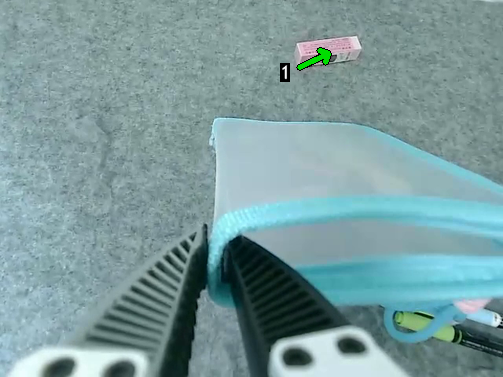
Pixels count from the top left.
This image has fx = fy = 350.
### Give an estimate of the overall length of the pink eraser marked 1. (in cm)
5.7 cm

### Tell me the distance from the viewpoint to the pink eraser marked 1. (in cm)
30.6 cm

